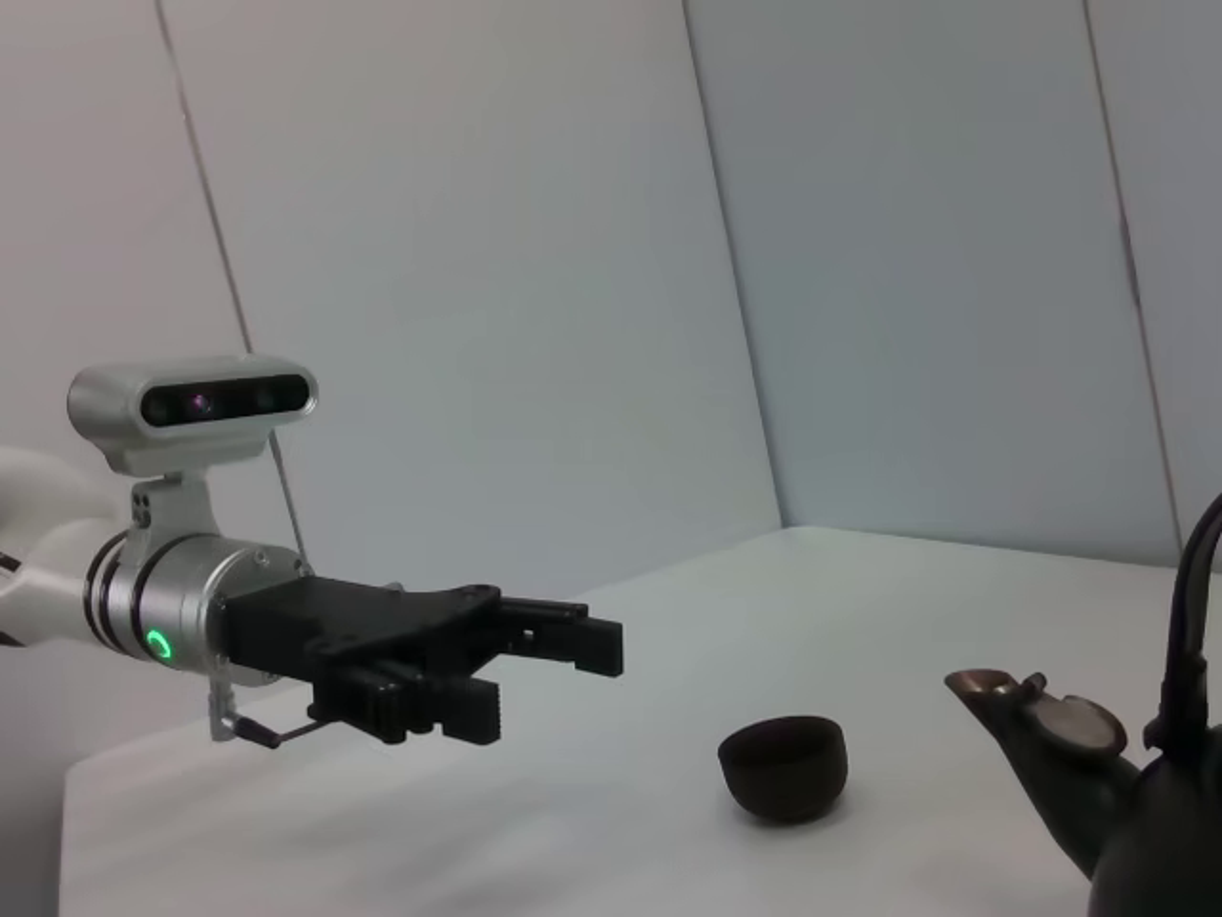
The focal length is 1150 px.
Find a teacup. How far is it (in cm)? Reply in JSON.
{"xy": [783, 767], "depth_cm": 45.0}
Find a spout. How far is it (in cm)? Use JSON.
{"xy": [1041, 734], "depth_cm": 28.8}
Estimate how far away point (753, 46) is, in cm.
87.9
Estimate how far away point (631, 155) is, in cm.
92.1
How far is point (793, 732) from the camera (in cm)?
47.8
